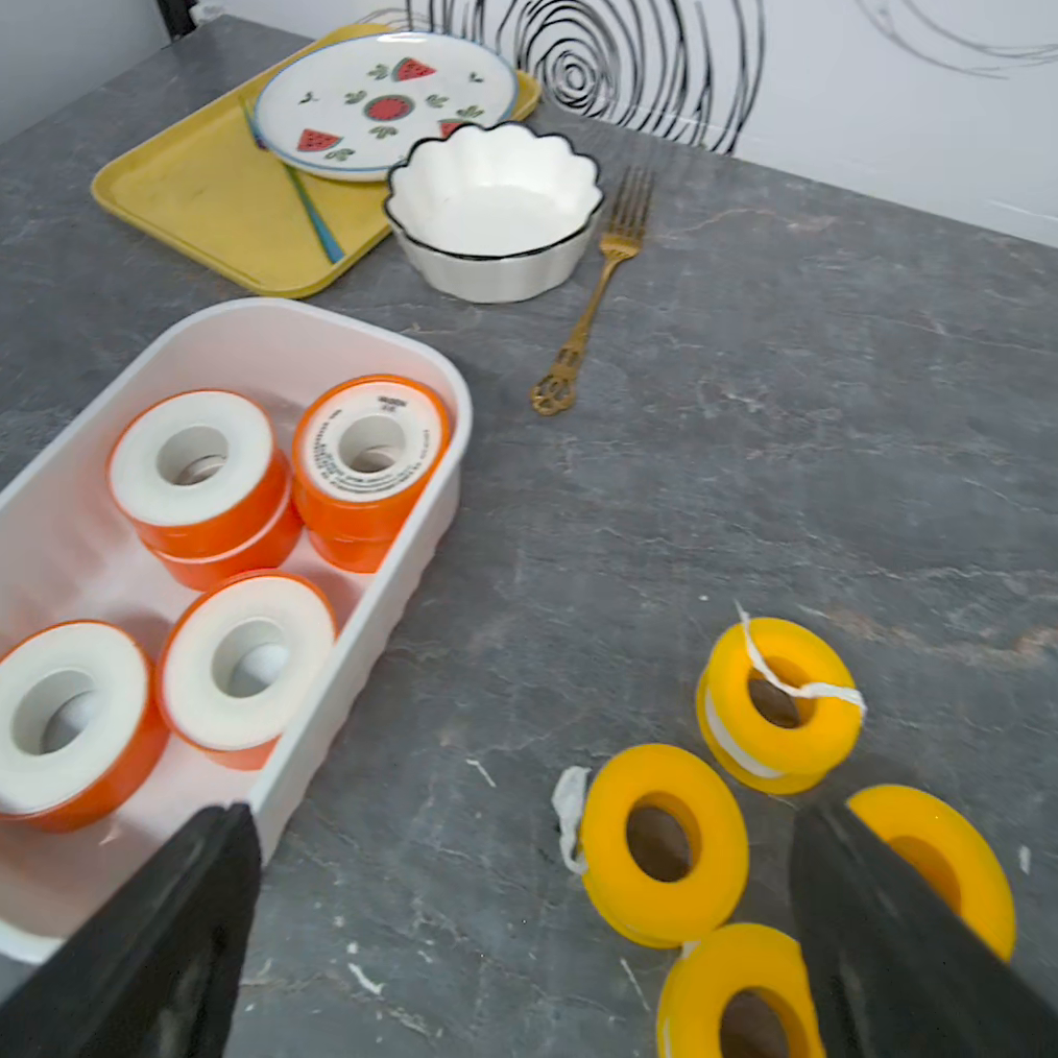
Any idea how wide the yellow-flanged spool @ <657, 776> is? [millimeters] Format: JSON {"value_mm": 58}
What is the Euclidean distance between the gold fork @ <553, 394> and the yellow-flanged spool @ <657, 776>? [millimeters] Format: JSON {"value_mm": 199}
